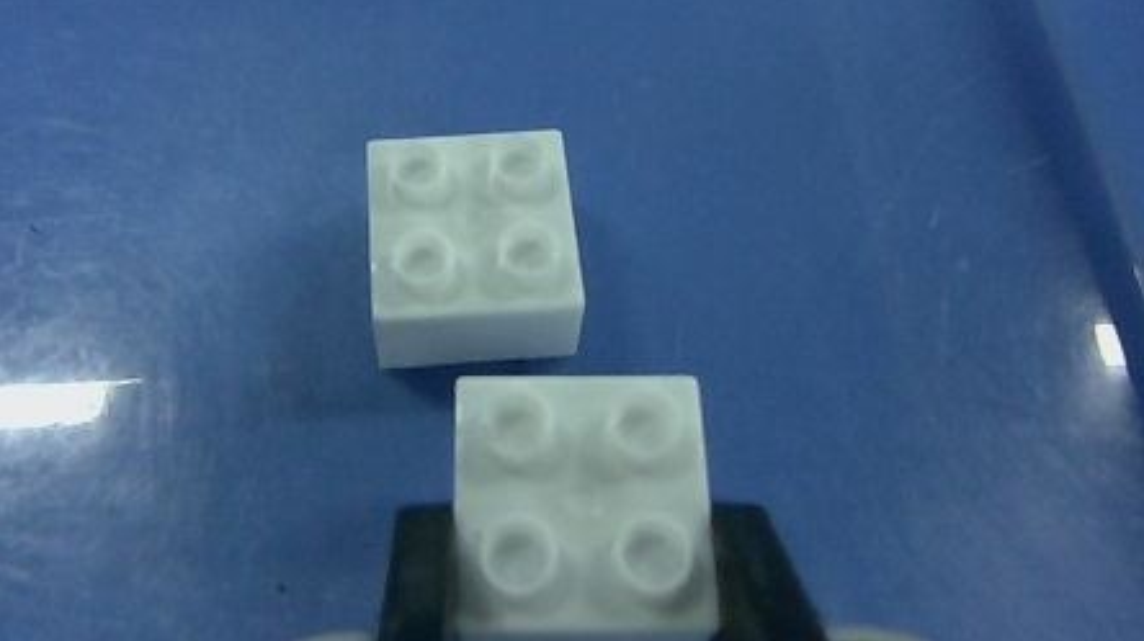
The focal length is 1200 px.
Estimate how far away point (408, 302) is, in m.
0.179
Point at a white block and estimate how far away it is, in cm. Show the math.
Position in the image: (472, 240)
Opposite edges: (468, 137), (481, 358)
Span in pixels = sqrt((481 - 468)^2 + (358 - 137)^2) = 221 px
True span: about 3.5 cm
Depth = focal length * true span / span in pixels = 1200 * 3.5 / 221 = 19.0 cm
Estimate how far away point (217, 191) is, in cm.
21.2
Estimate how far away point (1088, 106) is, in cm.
22.2
